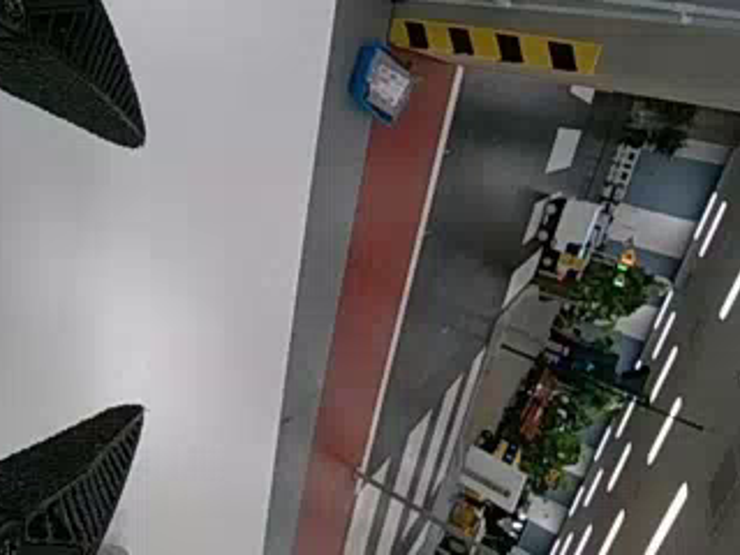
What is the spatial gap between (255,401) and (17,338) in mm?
284

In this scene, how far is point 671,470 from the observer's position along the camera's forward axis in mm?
6863

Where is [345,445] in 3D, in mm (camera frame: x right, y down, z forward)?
(-162, 1094, 3265)

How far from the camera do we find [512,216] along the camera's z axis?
17.102 feet

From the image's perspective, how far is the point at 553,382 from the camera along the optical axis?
10788 mm

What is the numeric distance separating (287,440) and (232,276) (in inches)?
88.08

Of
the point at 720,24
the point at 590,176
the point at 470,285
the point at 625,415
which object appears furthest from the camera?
the point at 625,415

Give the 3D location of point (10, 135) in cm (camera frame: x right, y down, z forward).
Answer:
(-18.0, -7.1, 23.9)

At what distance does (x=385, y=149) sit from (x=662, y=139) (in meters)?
10.914

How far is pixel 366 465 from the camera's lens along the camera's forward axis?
3790 millimetres

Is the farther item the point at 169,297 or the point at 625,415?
the point at 625,415

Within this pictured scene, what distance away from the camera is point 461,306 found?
15.213 feet

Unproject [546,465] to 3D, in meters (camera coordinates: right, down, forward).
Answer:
(3.533, 3.780, 10.199)

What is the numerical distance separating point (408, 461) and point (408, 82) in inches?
152.11

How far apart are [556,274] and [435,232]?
5410mm

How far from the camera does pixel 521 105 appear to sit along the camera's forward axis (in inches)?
162.60

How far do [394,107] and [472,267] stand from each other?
9.054 ft

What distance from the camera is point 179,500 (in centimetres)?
47.0

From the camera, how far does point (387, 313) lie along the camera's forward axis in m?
3.097

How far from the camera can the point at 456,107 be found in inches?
116.40

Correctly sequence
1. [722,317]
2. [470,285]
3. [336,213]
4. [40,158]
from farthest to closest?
[722,317]
[470,285]
[336,213]
[40,158]

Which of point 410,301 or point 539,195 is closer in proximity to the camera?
point 410,301
